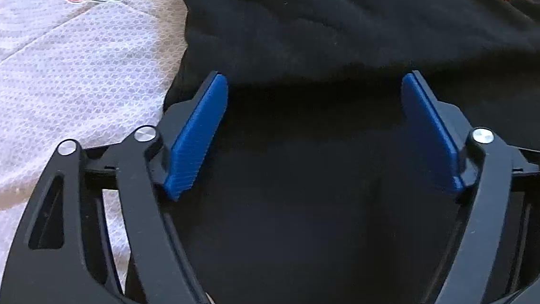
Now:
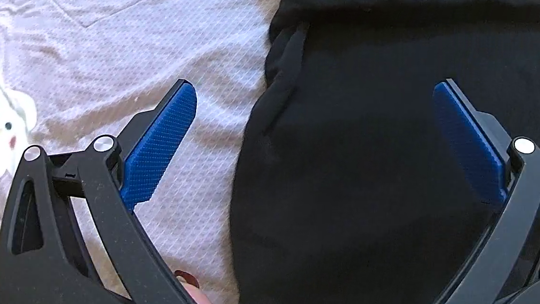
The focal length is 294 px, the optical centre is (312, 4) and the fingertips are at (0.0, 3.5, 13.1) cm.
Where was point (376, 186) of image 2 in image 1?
out of view
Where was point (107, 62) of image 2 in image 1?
out of view
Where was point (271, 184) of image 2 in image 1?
out of view
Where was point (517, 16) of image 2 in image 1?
[534, 66]
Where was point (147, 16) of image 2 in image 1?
[33, 67]
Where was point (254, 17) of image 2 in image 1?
[150, 79]
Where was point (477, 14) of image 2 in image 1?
[485, 75]
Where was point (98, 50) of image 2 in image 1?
out of view
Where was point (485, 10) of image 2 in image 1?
[498, 68]
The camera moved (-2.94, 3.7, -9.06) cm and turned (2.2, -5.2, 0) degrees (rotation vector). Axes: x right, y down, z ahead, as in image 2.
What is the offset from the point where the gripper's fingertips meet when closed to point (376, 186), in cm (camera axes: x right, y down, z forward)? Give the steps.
Match in image 1: out of view, so can't triangulate
Depth ≈ 13.8 cm
Right of the camera ≈ 3.6 cm
Down from the camera ≈ 10.1 cm
Offset = (right, down, depth) − fingertips = (3.6, 10.1, 13.8) − (0.0, 3.5, 13.1) = (3.6, 6.6, 0.7) cm
Between the fingers? no
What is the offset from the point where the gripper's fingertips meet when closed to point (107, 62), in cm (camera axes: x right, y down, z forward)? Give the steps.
Match in image 1: out of view, so can't triangulate
Depth ≈ 19.2 cm
Right of the camera ≈ -16.6 cm
Down from the camera ≈ 4.7 cm
Offset = (right, down, depth) − fingertips = (-16.6, 4.7, 19.2) − (0.0, 3.5, 13.1) = (-16.6, 1.2, 6.1) cm
Between the fingers? no
